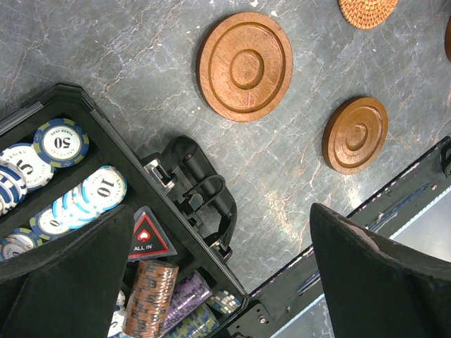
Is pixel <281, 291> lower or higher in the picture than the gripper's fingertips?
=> lower
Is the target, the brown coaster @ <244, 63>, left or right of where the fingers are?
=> right
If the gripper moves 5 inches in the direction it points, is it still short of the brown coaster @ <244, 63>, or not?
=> yes
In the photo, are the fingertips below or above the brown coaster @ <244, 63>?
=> below
